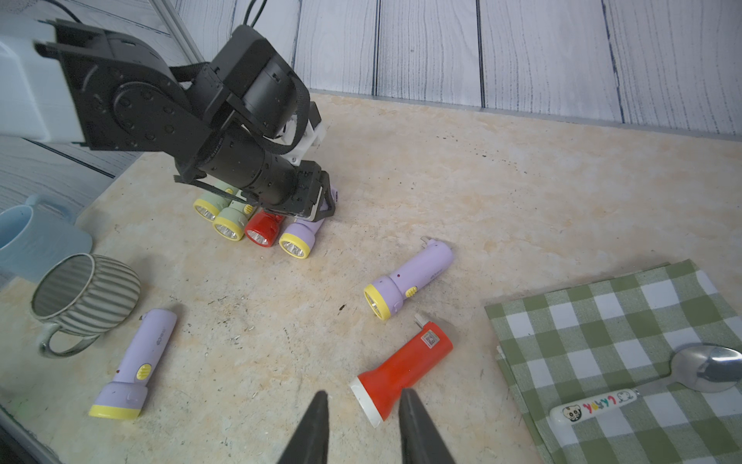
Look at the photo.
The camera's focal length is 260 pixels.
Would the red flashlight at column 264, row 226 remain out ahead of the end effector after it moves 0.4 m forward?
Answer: no
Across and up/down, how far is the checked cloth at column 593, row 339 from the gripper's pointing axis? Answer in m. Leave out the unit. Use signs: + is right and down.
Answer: (0.234, 0.112)
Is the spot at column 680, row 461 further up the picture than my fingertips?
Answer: no
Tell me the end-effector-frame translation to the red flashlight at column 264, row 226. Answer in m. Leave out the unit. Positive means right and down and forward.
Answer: (-0.155, 0.059, 0.293)
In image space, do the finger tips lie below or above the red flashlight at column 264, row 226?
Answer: below
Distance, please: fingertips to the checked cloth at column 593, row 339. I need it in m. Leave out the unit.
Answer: 0.295
